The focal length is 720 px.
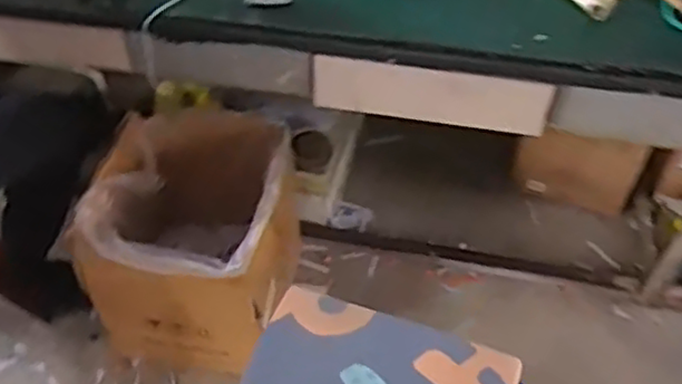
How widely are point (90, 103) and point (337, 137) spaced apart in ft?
2.04

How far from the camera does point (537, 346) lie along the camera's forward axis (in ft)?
5.64

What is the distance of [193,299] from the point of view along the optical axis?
57.08 inches

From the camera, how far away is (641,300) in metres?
1.80

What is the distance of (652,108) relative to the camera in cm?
135.6

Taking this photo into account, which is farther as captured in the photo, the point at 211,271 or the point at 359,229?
the point at 359,229

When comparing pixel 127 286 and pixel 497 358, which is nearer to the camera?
pixel 497 358

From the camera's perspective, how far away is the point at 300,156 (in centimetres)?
164.2

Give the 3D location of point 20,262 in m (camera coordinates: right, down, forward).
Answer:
(-0.727, 0.160, 1.628)

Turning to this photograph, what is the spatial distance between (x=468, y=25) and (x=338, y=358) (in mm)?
620

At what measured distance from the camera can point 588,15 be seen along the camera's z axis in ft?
4.10

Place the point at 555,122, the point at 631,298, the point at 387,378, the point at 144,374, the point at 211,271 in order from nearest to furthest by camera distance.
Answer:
the point at 387,378, the point at 211,271, the point at 555,122, the point at 144,374, the point at 631,298

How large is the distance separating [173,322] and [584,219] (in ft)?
3.55

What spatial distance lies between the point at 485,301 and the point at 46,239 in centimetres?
105.6

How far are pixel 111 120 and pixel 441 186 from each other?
3.075ft

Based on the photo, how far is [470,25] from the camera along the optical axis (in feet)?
4.19

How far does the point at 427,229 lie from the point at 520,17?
0.89 m

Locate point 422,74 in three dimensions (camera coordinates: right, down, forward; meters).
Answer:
(0.151, -0.217, 1.327)

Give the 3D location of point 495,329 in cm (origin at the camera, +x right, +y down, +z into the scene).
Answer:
(37.7, 33.6, 176.4)

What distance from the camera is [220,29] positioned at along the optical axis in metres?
1.27

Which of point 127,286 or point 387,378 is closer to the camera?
point 387,378

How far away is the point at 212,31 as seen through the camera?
1.27 metres

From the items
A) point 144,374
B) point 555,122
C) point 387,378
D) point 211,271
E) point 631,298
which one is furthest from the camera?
point 631,298
